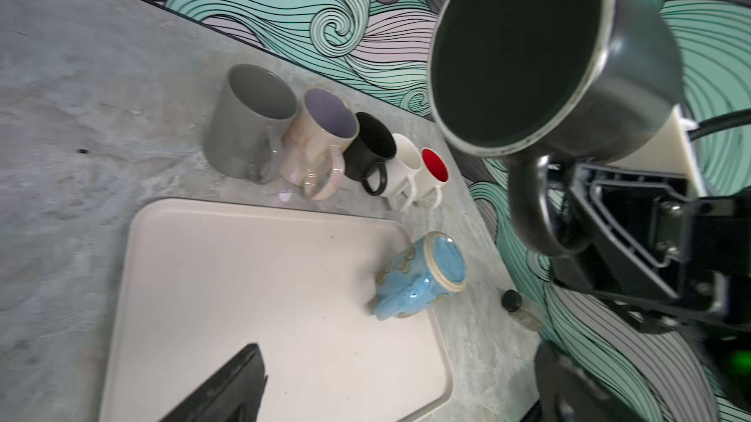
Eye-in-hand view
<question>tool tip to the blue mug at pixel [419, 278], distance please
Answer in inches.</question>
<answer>roughly 10.9 in</answer>
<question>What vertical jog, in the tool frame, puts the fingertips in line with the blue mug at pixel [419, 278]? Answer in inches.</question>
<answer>6.7 in down</answer>
